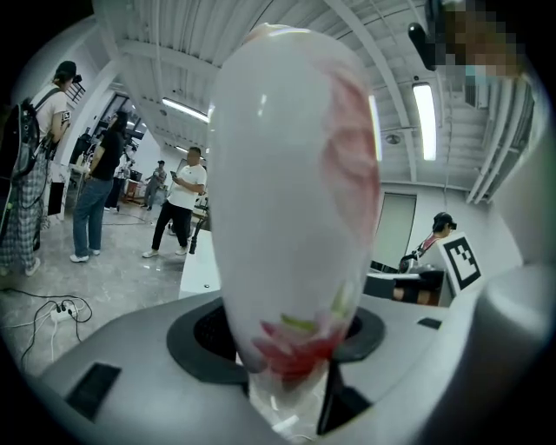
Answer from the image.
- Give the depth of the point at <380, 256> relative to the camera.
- 268.3 cm.
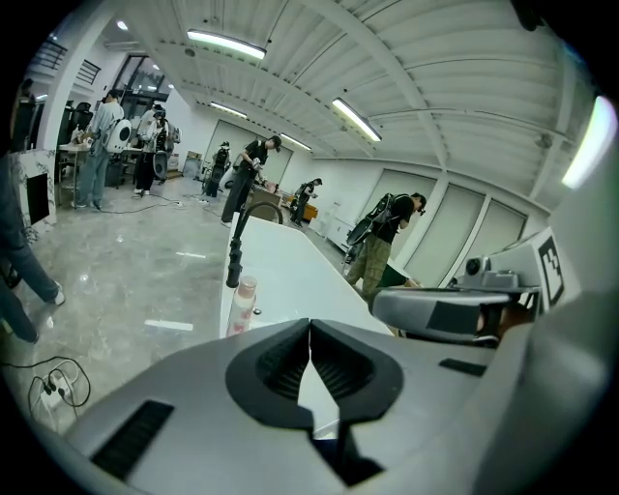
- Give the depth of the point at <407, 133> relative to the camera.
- 209.9 cm.
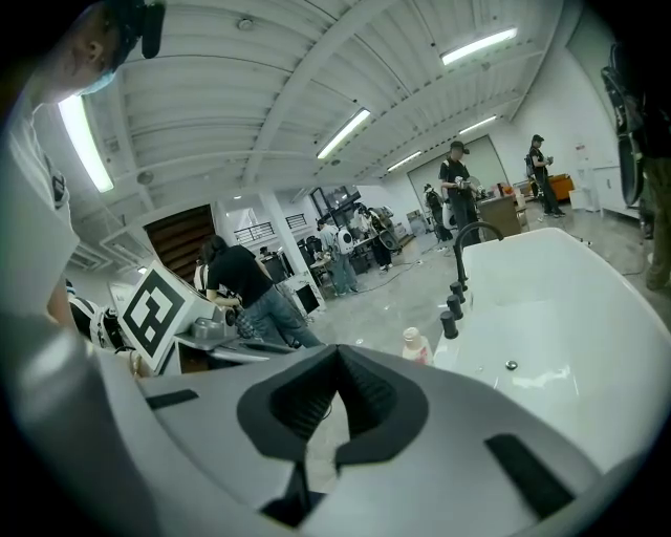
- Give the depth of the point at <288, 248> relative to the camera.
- 304.6 cm.
